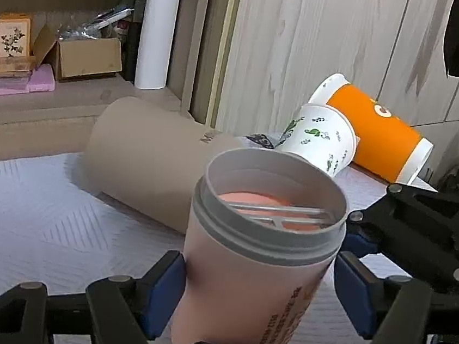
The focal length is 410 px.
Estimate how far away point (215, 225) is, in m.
0.14
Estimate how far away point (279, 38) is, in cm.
64.1
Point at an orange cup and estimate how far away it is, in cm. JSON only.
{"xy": [381, 133], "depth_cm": 41.0}
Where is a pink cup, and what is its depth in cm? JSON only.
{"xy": [251, 292], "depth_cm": 13.9}
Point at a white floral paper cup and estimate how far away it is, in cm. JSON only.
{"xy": [318, 144], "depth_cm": 34.3}
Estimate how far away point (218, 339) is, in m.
0.15
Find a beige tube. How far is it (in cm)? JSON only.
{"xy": [153, 166], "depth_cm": 25.6}
